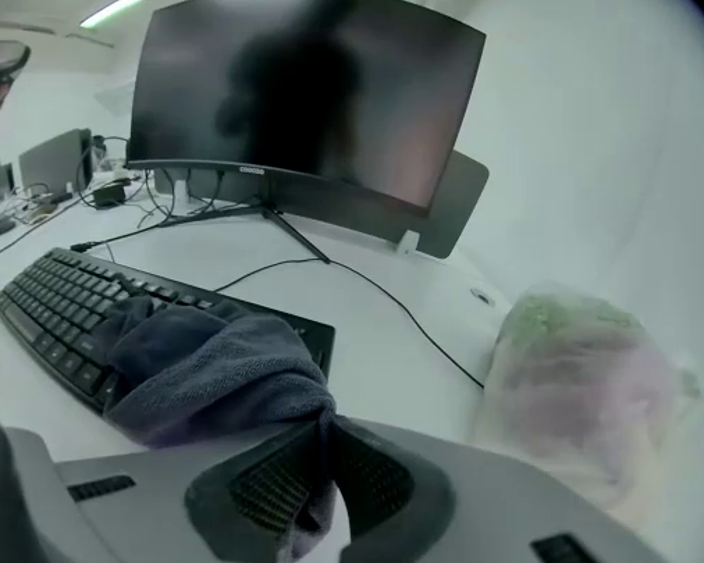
Can you tell me which is farther away, the spot at <312, 195> or the spot at <374, 380>?
1) the spot at <312, 195>
2) the spot at <374, 380>
1)
Is it more than 7 in from the camera to the spot at <238, 238>?
1) No
2) Yes
2)
From where this photo was taken, how far away is the spot at <423, 392>?
1) 7 in
2) 12 in
1)
Estimate the distance between the camera and the spot at <290, 438>.
1) 3 in
2) 1 in
1)
I'm trying to figure out if the spot at <444, 170> or the spot at <388, 342> is closer to the camera. Which?
1) the spot at <388, 342>
2) the spot at <444, 170>
1)
What's the distance between the spot at <238, 238> and the spot at <444, 170>?
1) 21 in
2) 14 in
2)
Measure the straight-line distance from the spot at <290, 438> to the spot at <423, 392>. (in inches) Roughly is fine.
6 in
